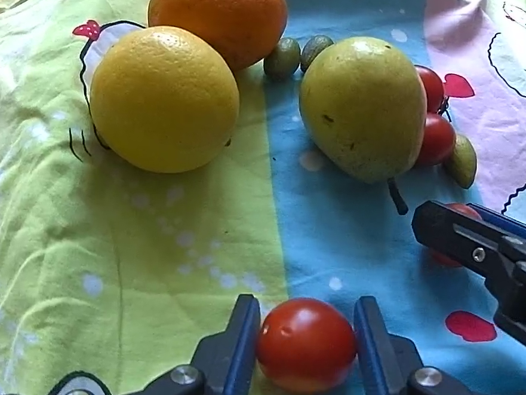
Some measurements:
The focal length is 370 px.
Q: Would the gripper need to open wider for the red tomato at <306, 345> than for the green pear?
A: No
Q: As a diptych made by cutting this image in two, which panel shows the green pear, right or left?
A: Right
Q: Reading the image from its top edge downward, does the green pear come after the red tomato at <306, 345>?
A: No
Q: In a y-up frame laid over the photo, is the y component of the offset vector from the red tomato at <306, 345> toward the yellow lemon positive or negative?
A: Positive
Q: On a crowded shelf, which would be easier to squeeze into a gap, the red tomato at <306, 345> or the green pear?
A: The red tomato
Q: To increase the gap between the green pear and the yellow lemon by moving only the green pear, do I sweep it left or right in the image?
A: Right
